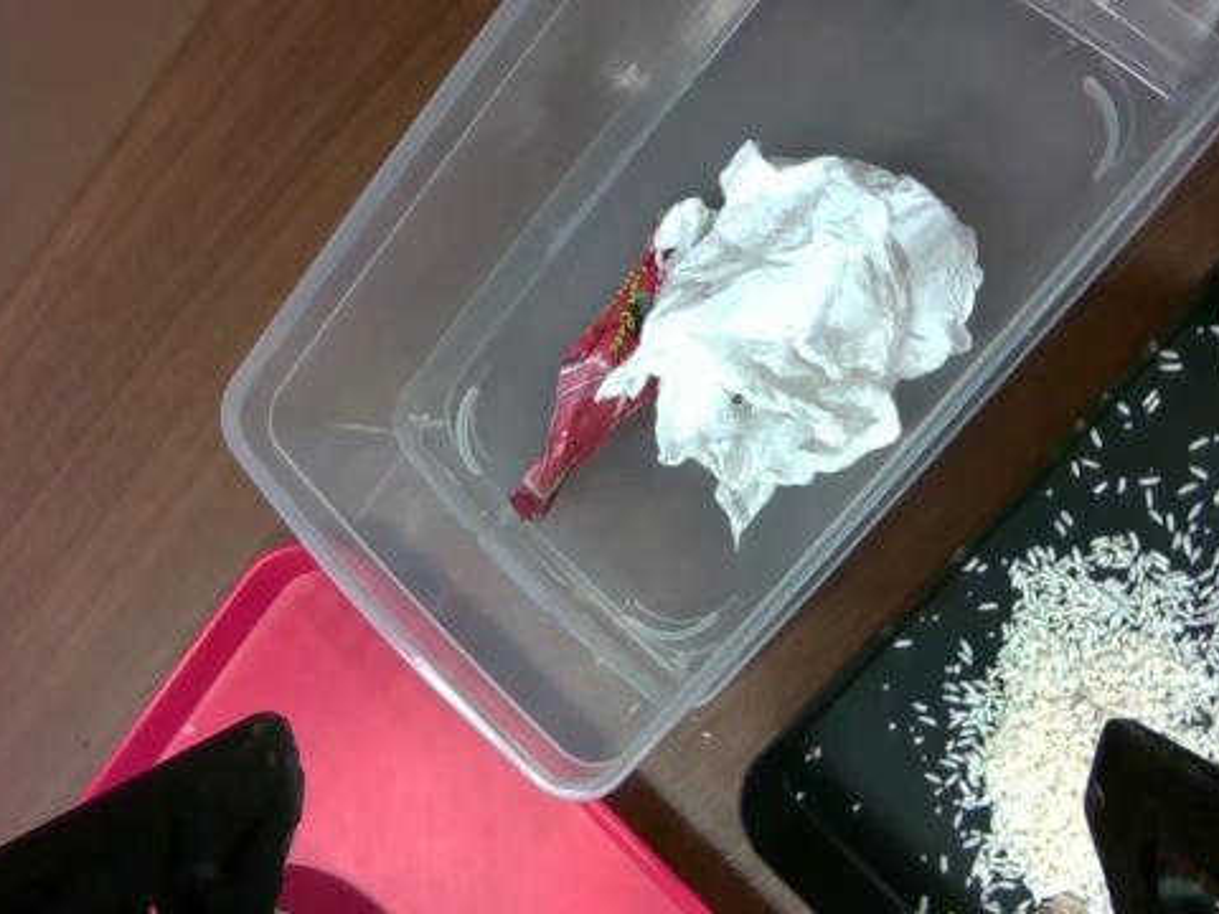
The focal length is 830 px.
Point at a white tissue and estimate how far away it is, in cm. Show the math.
Location: (811, 308)
Endpoints: (658, 443), (925, 190)
Span in pixels = sqrt((925 - 658)**2 + (443 - 190)**2) = 368 px
Actual span ~ 13.1 cm
Distance from the camera = focal length * actual span / span in pixels = 830 * 13.1 / 368 = 29.5 cm
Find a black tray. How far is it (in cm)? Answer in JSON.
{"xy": [849, 836], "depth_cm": 31.3}
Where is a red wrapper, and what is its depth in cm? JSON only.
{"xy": [590, 417], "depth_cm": 32.8}
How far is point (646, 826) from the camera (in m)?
0.334
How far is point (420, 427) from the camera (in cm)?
36.3
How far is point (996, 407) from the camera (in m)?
0.310
